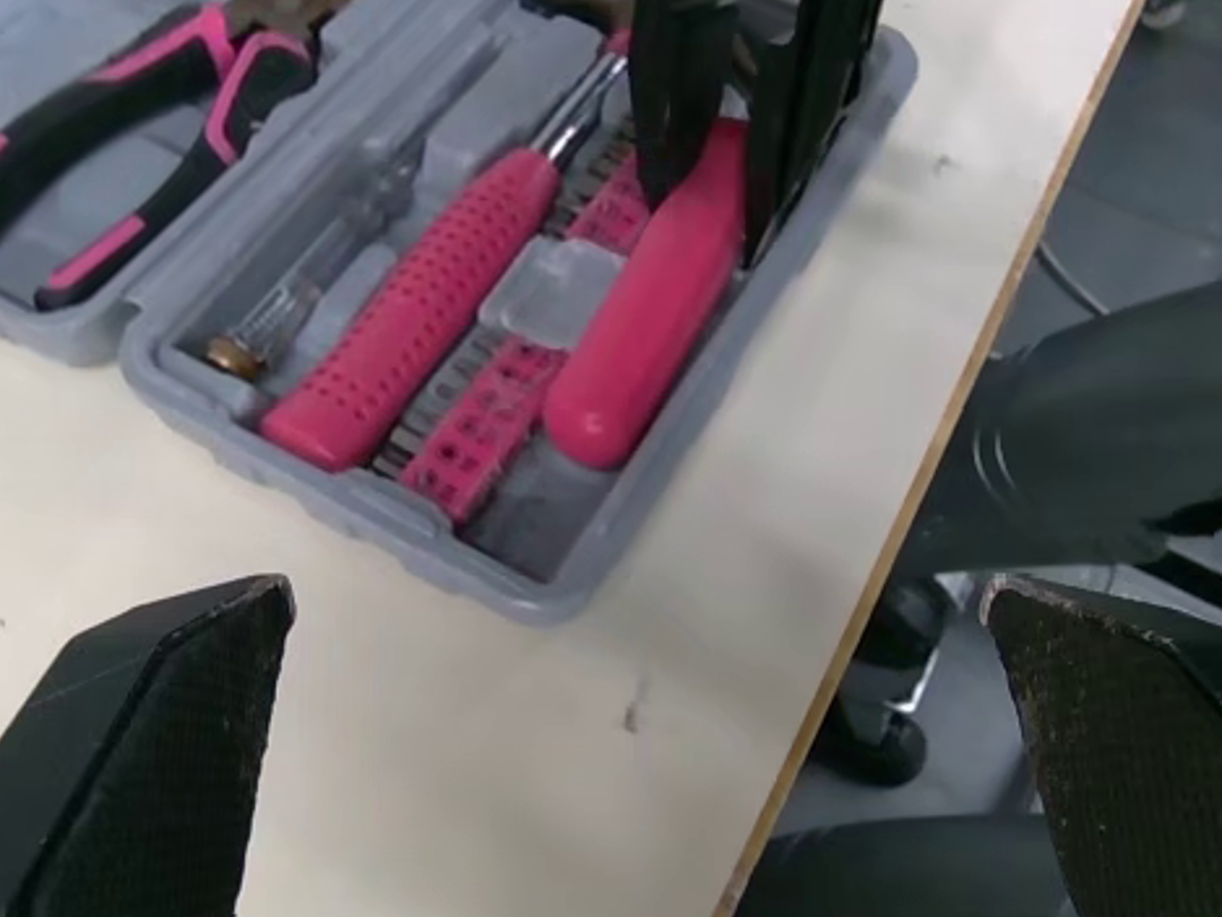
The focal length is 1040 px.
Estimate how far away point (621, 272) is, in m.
0.24
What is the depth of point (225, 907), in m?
0.08
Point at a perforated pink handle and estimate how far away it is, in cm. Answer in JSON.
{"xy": [618, 376], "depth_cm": 22.4}
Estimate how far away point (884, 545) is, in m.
0.24
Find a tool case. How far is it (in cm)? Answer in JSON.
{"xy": [446, 66], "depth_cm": 27.6}
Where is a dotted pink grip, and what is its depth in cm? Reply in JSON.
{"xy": [353, 397], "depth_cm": 22.6}
